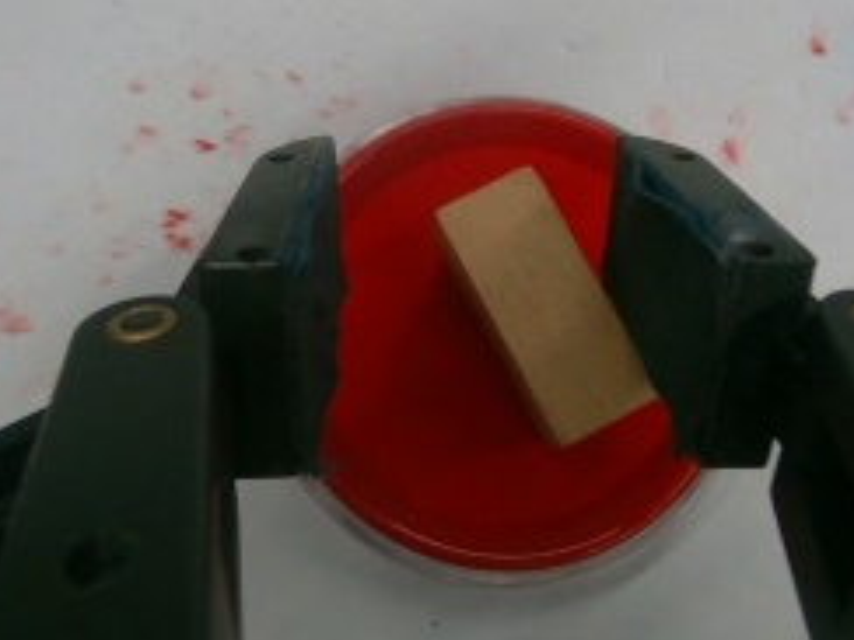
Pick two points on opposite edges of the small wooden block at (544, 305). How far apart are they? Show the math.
Real span ≈ 1.6 cm
Opposite edges: (491, 335), (593, 279)
Span in pixels = sqrt((593 - 491)^2 + (335 - 279)^2) = 116 px
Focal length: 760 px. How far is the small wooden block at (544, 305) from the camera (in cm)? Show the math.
Distance = focal length * real span / span in pixels = 760 * 1.6 / 116 = 10.5 cm
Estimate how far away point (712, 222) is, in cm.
8.4
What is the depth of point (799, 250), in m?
0.079
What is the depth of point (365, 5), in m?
0.153
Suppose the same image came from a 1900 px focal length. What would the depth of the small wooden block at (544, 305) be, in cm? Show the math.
Distance = focal length * real span / span in pixels = 1900 * 1.6 / 116 = 26.2 cm
